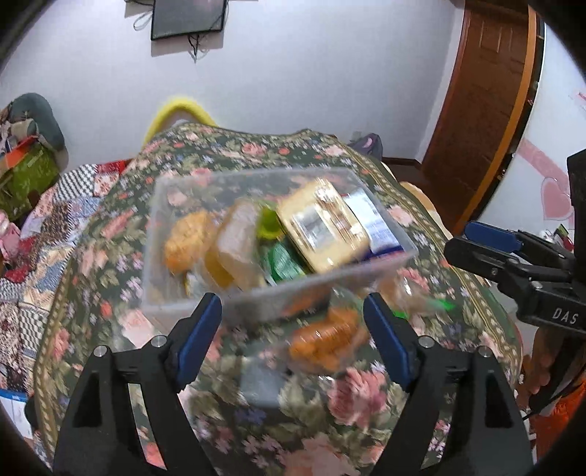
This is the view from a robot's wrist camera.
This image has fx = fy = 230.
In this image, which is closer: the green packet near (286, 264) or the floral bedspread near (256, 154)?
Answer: the green packet
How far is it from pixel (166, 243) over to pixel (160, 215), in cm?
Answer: approx. 2.9 centimeters
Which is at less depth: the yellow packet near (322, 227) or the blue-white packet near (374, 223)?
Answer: the yellow packet
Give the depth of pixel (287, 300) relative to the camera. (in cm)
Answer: approx. 17.3 centimeters
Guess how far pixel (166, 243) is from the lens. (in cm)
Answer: approx. 19.8 centimeters
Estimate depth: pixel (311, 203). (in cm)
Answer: approx. 18.8 centimeters
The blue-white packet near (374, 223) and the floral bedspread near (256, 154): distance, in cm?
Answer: approx. 39.3 centimeters
